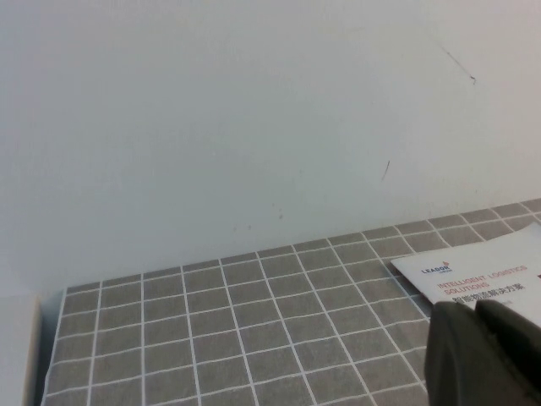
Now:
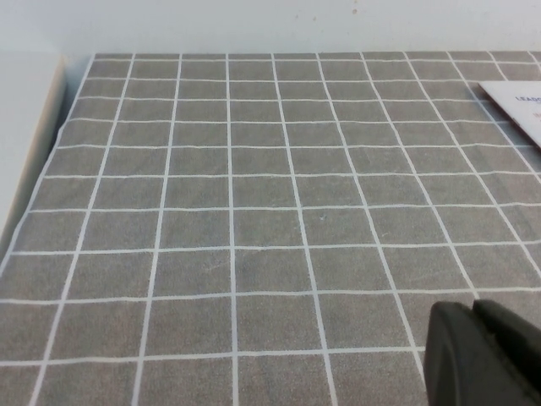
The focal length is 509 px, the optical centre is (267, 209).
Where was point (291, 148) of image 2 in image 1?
[247, 355]
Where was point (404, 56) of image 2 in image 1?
[328, 243]
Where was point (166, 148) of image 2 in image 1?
[140, 377]
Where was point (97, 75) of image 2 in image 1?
[71, 311]
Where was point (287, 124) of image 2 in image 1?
[241, 330]
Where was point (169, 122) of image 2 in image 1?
[140, 348]
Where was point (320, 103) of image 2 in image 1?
[266, 301]
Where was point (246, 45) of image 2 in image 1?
[196, 256]
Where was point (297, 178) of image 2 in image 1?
[256, 386]
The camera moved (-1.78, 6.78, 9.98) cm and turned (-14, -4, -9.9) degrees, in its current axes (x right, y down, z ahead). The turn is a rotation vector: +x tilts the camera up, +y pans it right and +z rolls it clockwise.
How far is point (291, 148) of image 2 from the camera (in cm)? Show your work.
Same point in image 1: (247, 355)
Lens distortion: small
With the camera's turn undone = (247, 355) rotated by (14, 4, 9.9) degrees = (269, 225)
Shift in y = 225 - 148 = 77 px
Pixels from centre = 225 - 209 = 16 px
Depth = (focal length · move down - pixels from centre · move ahead) / shift = (509 · 6.78 - 16 · 9.98) / 77 = (3451.02 - 159.68) / 77 = 3291.34 / 77 = 42.7 cm
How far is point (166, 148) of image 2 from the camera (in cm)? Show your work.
Same point in image 1: (140, 377)
Lens distortion: small
With the camera's turn undone = (140, 377) rotated by (14, 4, 9.9) degrees = (167, 226)
Shift in y = 226 - 148 = 78 px
Pixels from centre = 226 - 209 = 17 px
Depth = (focal length · move down - pixels from centre · move ahead) / shift = (509 · 6.78 - 17 · 9.98) / 78 = (3451.02 - 169.66) / 78 = 3281.36 / 78 = 42.1 cm
